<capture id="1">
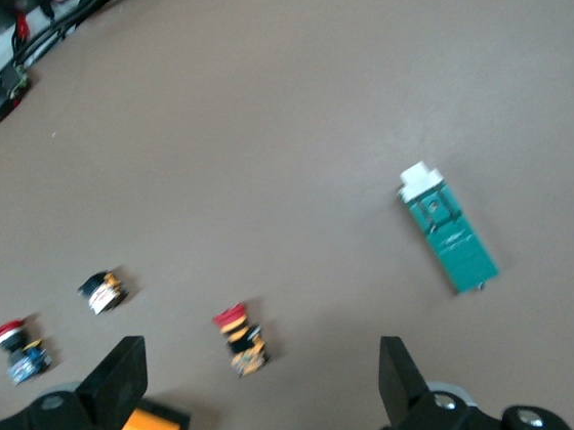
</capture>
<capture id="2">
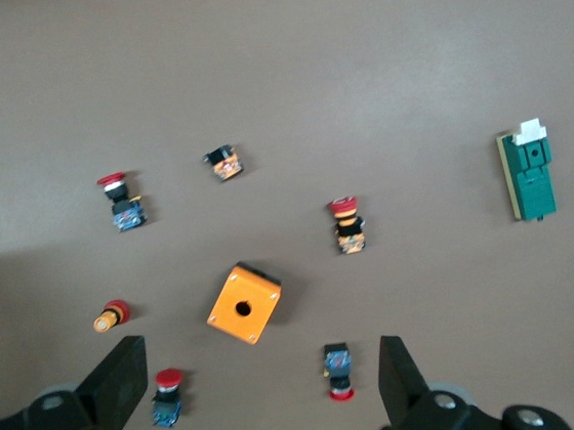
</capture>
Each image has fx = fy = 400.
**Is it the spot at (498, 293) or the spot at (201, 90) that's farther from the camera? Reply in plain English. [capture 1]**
That's the spot at (201, 90).

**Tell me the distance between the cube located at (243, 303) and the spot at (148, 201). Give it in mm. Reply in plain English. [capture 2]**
Roughly 202 millimeters in a straight line.

